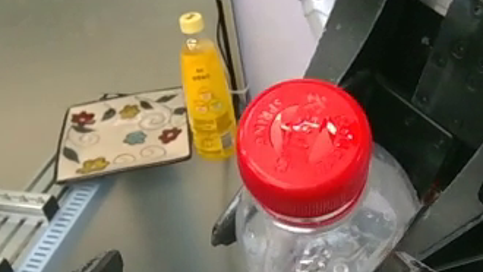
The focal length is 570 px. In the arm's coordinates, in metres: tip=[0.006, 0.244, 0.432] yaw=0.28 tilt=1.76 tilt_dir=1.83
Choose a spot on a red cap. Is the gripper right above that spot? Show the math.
Red cap: at (305, 132)
Where the gripper would land: (253, 259)
Offset right in the image ≈ 0.016 m
Offset up in the image ≈ 0.008 m
Image right, in the arm's axes = (cos(yaw), sin(yaw)) = (cos(0.28), sin(0.28)) = (0.961, 0.276)
Image up, in the arm's axes = (-sin(yaw), cos(yaw)) = (-0.276, 0.961)
Move = offset right × image right + offset up × image up = 0.016 × (0.961, 0.276) + 0.008 × (-0.276, 0.961) = (0.013, 0.012) m
New position = tip + move = (0.006, 0.244) + (0.013, 0.012) = (0.019, 0.256) m
Length of the move = √(0.013² + 0.012²) = 0.018 m
Lined up (within 0.02 m)? 0.018 < 0.02, so yes
